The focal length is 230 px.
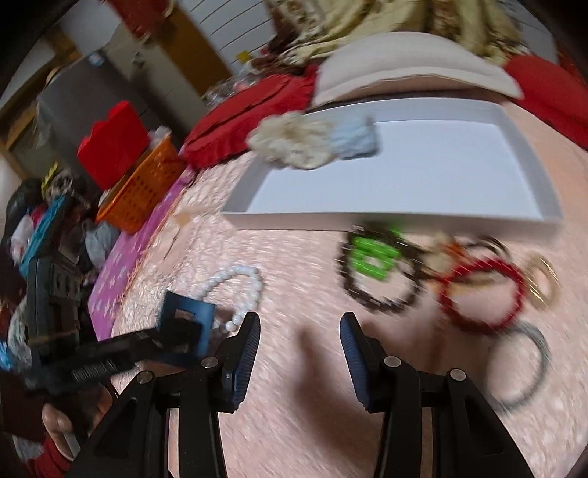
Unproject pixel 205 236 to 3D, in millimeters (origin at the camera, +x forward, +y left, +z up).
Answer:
(294, 125, 34)

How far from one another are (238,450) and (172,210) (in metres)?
0.45

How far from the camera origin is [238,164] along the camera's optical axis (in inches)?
14.90

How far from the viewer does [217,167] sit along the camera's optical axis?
421 millimetres

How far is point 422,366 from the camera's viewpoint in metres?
0.11

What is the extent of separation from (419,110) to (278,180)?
0.726ft

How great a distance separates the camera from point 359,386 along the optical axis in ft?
0.25

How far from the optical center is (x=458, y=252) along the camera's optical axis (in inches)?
5.18

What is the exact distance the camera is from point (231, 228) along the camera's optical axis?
0.895ft

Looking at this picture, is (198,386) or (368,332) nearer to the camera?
(198,386)

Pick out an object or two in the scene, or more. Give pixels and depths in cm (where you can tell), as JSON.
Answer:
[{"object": "orange basket", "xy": [143, 191], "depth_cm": 48.1}, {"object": "grey ring bracelet", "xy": [529, 367]}, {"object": "red bead bracelet", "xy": [484, 294]}]

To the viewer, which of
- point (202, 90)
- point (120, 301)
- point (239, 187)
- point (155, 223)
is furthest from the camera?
point (202, 90)

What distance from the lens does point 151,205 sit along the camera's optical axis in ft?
1.68

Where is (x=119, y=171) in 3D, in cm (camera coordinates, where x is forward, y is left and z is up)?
(42.3, 45.9, 23.4)

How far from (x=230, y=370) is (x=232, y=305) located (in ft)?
0.46

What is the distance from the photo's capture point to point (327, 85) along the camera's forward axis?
0.32 m

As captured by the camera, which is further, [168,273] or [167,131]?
[167,131]

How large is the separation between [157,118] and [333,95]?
138.6 cm
